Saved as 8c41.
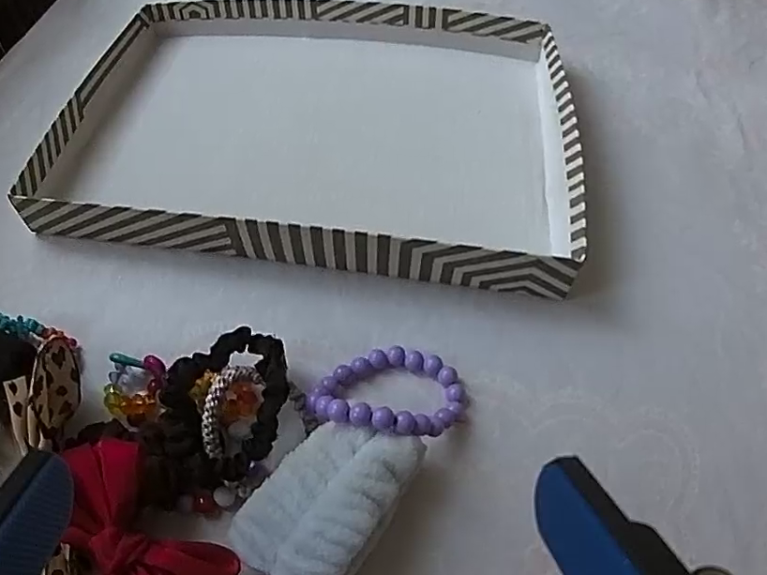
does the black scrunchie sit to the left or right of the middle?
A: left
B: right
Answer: A
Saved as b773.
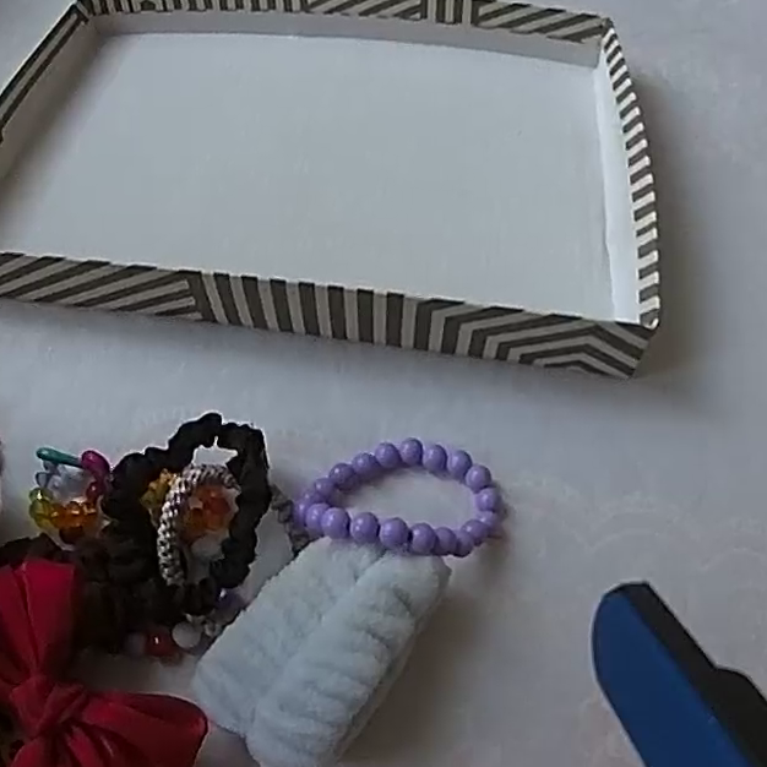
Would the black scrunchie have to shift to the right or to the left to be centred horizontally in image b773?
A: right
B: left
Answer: A
